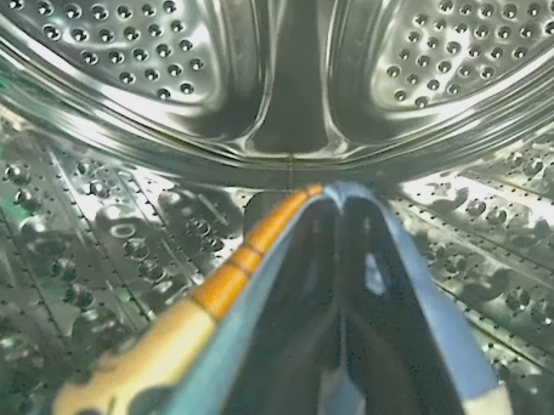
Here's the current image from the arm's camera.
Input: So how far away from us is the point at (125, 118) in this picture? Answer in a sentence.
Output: The point at (125, 118) lies at roughly 413 mm from the camera.
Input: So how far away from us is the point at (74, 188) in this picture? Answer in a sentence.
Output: The point at (74, 188) lies at roughly 376 mm from the camera.
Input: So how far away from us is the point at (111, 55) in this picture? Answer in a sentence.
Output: The point at (111, 55) lies at roughly 392 mm from the camera.
